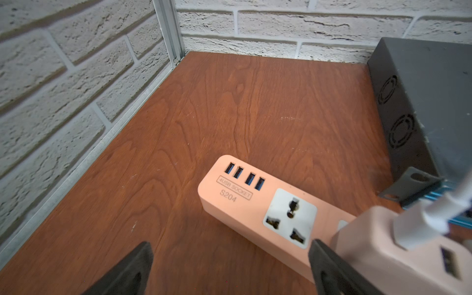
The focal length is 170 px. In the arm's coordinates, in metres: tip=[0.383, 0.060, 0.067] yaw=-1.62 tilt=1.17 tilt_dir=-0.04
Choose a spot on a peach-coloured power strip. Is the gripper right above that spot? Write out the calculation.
Peach-coloured power strip: at (277, 215)
Where the gripper would land: (234, 263)
Gap right in the picture ≈ 0.034 m
Gap up in the picture ≈ 0.025 m
Picture right, in the arm's axes = (cos(yaw), sin(yaw)) = (cos(-1.62), sin(-1.62)) = (-0.049, -0.999)
Picture up, in the arm's axes = (-sin(yaw), cos(yaw)) = (0.999, -0.049)
Move = gap right × picture right + gap up × picture up = 0.034 × (-0.049, -0.999) + 0.025 × (0.999, -0.049) = (0.023, -0.035) m
Target = tip + move = (0.383, 0.060) + (0.023, -0.035) = (0.406, 0.025) m
Distance to move = √(0.023² + (-0.035)²) = 0.042 m
Lined up (within 0.02 m)? 0.042 ≥ 0.02, so no
